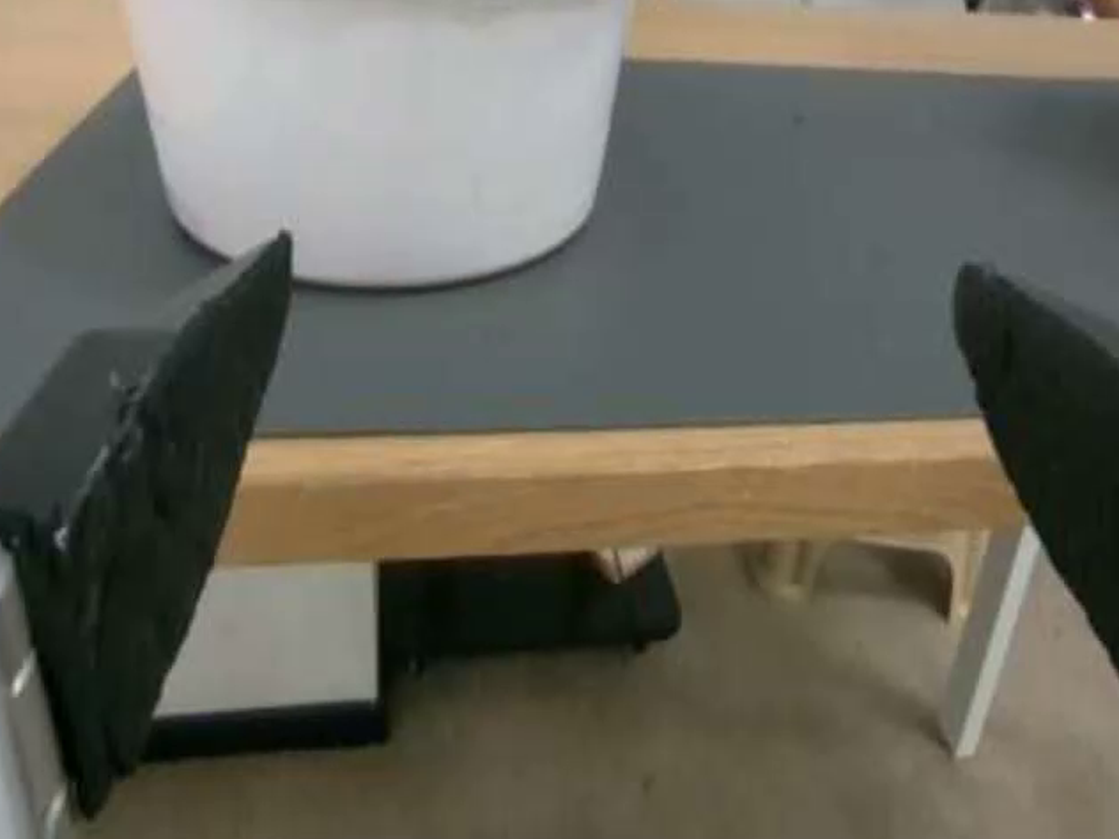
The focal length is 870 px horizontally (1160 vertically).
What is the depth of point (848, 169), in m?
0.492
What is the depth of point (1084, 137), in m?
0.579
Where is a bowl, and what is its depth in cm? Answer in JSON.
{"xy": [379, 76], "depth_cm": 29.4}
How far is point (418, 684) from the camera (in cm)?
123.3
